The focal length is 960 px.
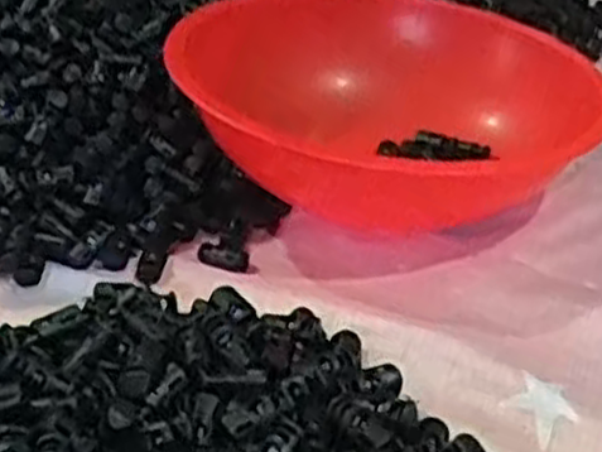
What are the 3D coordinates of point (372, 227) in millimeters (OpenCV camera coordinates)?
(37, 1, 496)

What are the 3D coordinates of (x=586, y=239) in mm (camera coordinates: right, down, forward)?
(155, 7, 515)

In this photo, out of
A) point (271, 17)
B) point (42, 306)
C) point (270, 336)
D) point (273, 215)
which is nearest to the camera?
point (270, 336)

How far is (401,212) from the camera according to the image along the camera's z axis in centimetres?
48.0

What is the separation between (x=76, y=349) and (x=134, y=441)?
51 mm

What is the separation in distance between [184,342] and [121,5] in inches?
11.48

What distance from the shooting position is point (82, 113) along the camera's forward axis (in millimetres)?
556

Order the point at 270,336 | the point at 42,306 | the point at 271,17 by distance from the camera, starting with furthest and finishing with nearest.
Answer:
the point at 271,17 > the point at 42,306 > the point at 270,336

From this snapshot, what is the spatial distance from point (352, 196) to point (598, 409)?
15.6 centimetres

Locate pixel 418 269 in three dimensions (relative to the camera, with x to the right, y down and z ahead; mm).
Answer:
(60, 22, 492)

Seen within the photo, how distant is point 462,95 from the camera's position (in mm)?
570

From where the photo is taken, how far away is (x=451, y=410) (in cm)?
39.7

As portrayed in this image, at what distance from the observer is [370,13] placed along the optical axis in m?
0.616

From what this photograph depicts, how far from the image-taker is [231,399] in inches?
14.53

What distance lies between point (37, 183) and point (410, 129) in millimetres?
221

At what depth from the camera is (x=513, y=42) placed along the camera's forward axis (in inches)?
22.79

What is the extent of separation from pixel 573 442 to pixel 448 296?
0.111m

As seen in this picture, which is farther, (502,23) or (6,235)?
(502,23)

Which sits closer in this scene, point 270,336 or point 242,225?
point 270,336

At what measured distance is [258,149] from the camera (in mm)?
469

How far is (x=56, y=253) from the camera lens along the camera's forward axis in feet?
1.652

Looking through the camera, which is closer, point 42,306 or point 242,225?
point 42,306

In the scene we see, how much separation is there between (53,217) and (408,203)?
18.9cm
